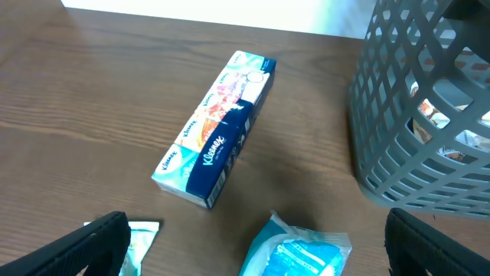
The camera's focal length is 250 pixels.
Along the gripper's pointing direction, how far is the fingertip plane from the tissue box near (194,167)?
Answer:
18.7 cm
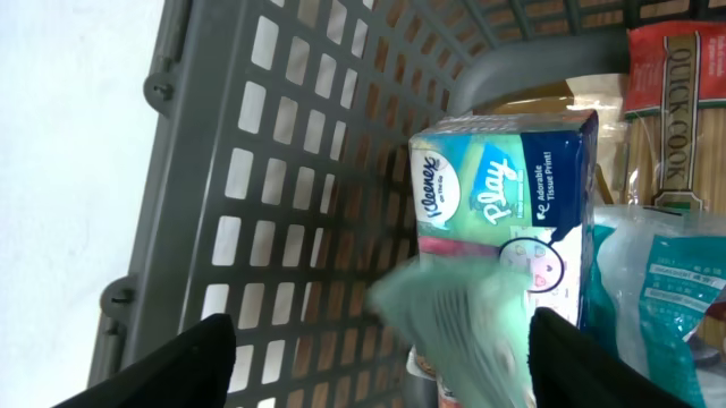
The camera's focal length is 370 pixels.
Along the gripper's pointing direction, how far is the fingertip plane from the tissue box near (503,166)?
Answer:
7.4 cm
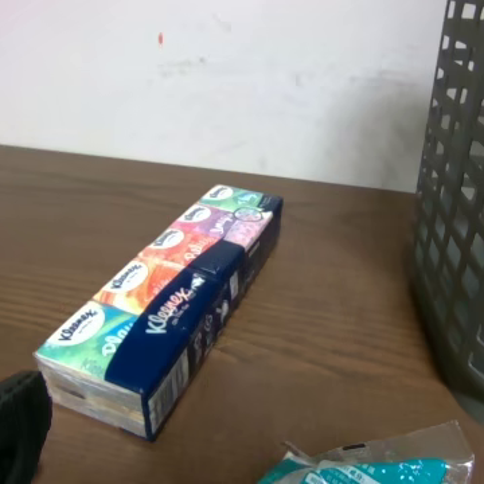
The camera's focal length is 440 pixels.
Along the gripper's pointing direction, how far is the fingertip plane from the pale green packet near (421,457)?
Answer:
5.3 cm
